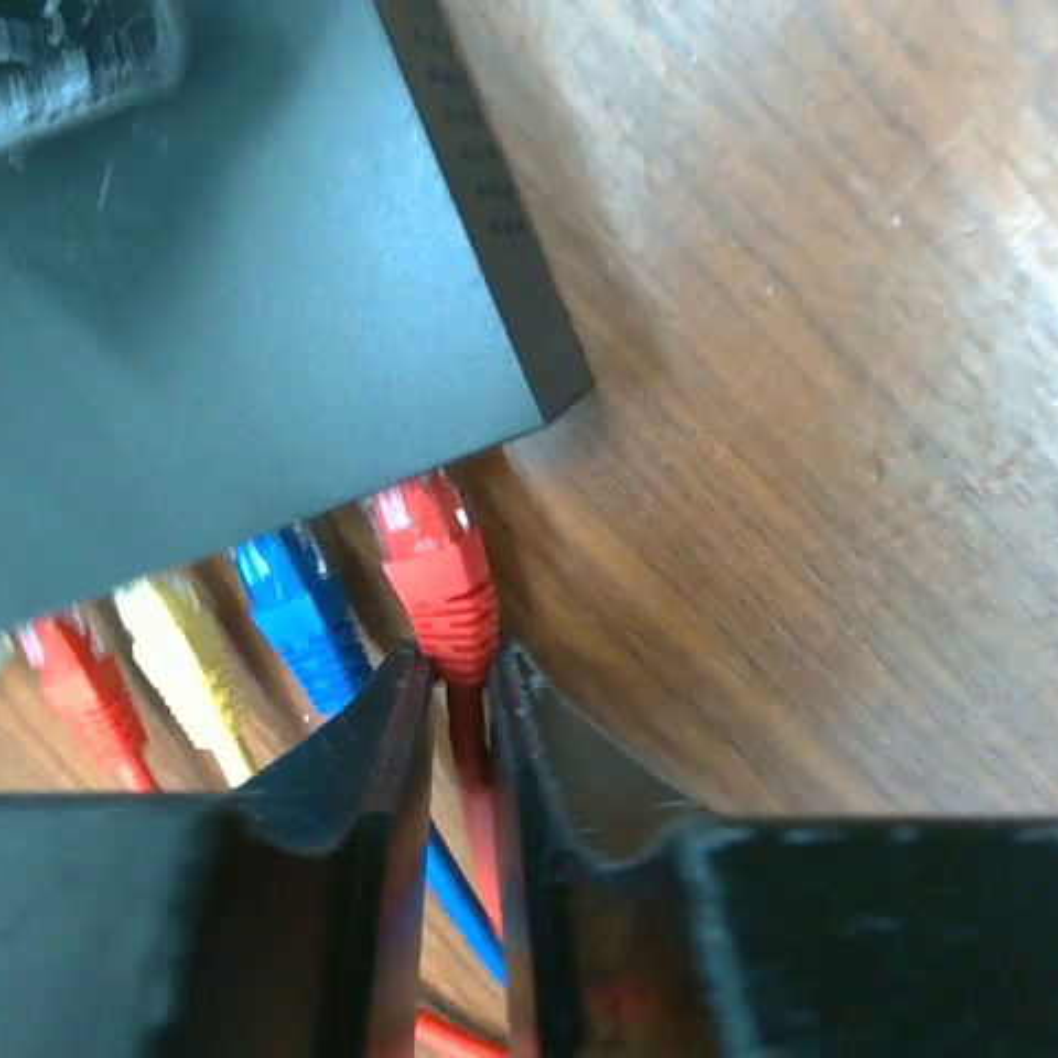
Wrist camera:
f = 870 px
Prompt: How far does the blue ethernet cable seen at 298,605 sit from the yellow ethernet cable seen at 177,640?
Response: I get 2.8 cm.

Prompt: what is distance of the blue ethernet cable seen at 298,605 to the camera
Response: Roughly 14.0 cm.

